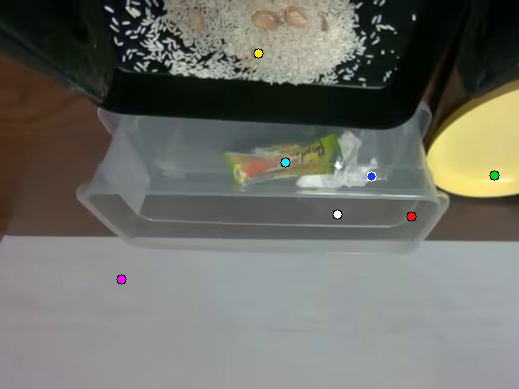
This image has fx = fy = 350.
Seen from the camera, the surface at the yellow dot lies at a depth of 11.3 in.
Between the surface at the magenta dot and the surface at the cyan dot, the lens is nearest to the surface at the cyan dot.
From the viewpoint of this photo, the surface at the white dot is 15.7 in away.
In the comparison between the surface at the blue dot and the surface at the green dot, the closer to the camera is the surface at the blue dot.
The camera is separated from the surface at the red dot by 13.3 in.
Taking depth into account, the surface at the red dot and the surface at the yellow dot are 8.3 in apart.
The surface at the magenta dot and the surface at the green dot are 22.9 in apart.
